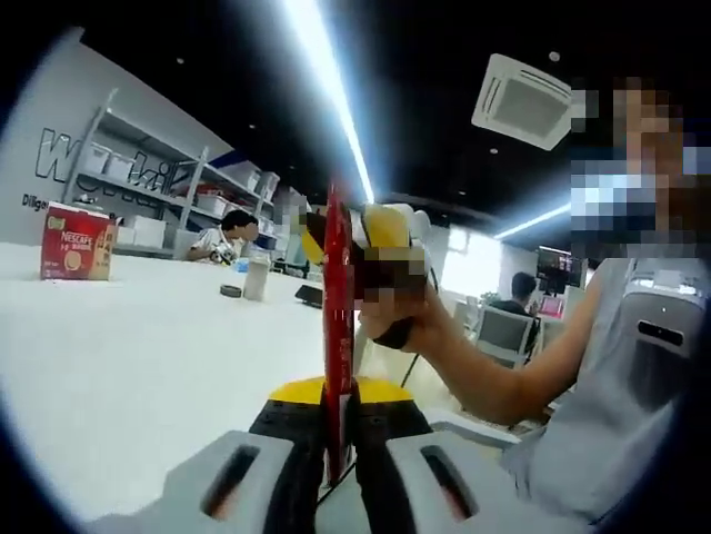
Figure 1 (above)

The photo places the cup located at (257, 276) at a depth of 0.8 meters.
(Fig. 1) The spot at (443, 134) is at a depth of 2.3 meters.
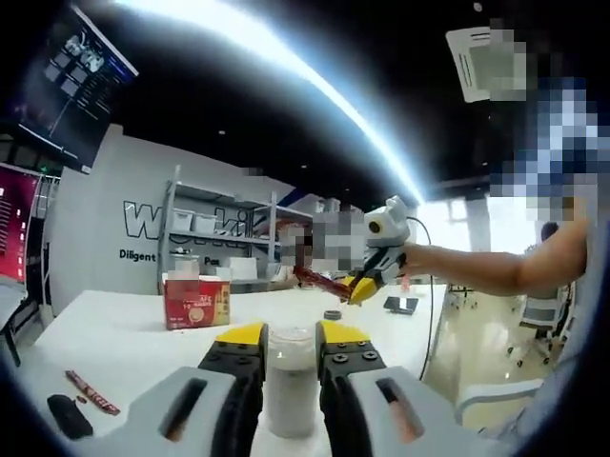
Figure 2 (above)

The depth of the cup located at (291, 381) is 0.2 meters.
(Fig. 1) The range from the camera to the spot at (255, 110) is 2.3 meters.
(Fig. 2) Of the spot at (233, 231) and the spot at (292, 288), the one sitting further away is the spot at (233, 231).
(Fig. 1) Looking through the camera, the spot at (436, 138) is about 2.4 meters away.
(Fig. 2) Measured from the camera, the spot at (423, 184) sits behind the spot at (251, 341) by 3.9 meters.
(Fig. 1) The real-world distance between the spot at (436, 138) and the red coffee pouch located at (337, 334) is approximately 3.0 meters.
